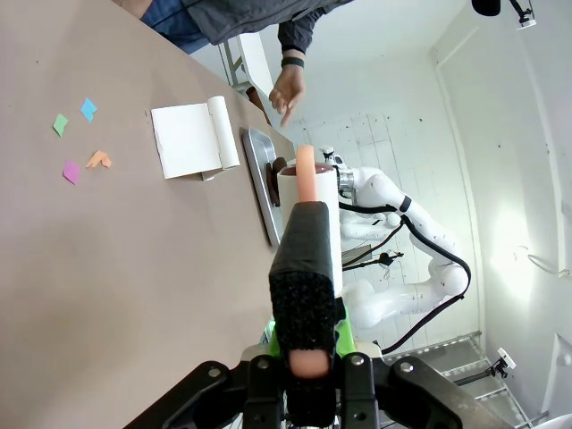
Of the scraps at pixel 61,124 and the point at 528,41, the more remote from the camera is the point at 528,41.
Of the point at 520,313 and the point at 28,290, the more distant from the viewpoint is the point at 520,313.
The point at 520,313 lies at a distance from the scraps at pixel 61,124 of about 3.59 metres.
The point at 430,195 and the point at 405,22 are 2.04 metres apart.
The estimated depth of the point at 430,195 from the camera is 3.70 metres.
